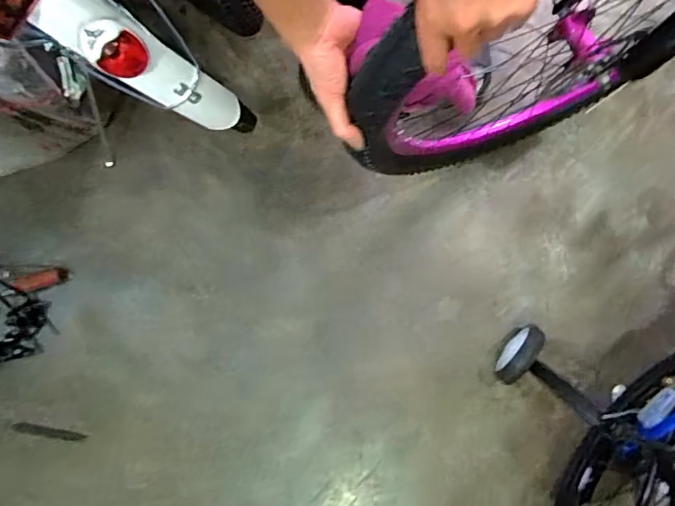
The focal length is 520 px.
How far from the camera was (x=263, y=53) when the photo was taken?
103.4 centimetres

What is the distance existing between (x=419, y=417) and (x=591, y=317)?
1.184 ft

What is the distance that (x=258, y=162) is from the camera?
1045 mm

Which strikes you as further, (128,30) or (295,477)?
(295,477)

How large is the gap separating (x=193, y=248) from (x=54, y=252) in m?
0.240

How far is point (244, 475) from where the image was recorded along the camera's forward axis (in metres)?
0.971

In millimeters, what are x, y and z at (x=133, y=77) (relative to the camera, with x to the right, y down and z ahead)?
(-205, -180, 544)

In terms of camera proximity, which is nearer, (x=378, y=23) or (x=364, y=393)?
(x=378, y=23)

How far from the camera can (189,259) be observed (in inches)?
41.13

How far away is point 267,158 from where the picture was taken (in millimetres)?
1042

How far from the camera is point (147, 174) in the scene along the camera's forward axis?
1.084 metres

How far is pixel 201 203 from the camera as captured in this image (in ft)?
3.473

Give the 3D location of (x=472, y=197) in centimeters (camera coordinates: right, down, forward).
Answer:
(26.0, -10.8, 97.5)

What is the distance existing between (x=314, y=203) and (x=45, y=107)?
45.2 centimetres

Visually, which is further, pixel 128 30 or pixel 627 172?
pixel 627 172

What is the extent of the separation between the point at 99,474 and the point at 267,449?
0.916ft

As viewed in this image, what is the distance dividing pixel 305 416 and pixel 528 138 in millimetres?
659

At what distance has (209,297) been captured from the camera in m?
1.026

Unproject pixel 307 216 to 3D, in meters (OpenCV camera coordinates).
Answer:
(-0.054, -0.073, 1.004)

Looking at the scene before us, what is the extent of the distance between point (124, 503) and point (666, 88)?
1.226 metres

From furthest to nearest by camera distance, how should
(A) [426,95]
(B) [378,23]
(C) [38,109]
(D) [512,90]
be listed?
(C) [38,109] → (D) [512,90] → (A) [426,95] → (B) [378,23]

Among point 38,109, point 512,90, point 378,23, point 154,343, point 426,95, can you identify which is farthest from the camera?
point 154,343

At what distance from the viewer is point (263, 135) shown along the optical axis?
1039 millimetres
